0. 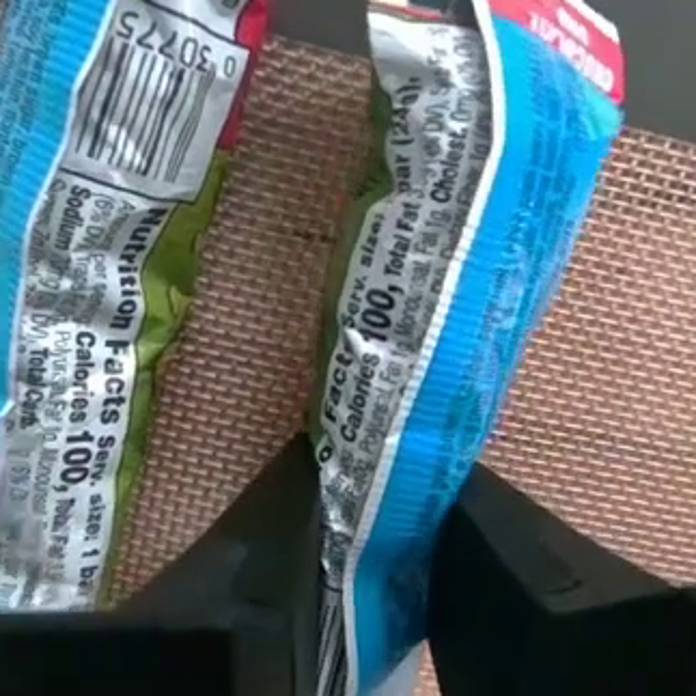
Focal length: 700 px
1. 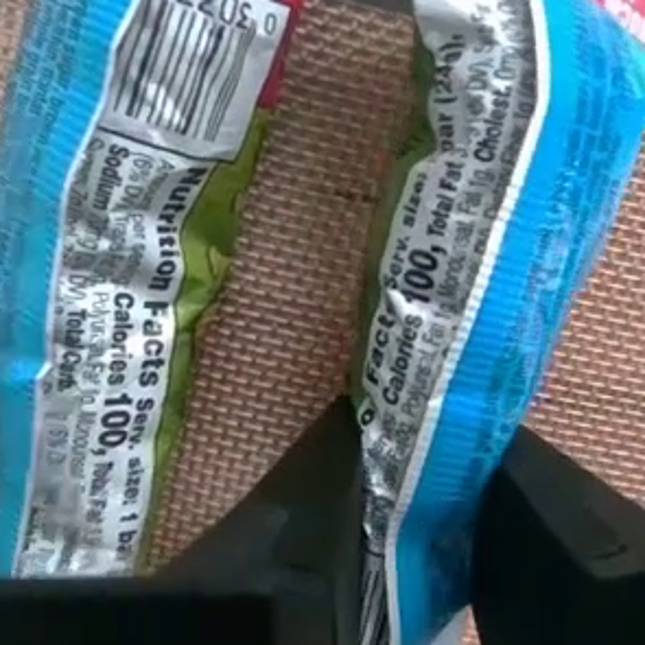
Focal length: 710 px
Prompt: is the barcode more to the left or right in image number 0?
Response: left

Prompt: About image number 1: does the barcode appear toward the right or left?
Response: left

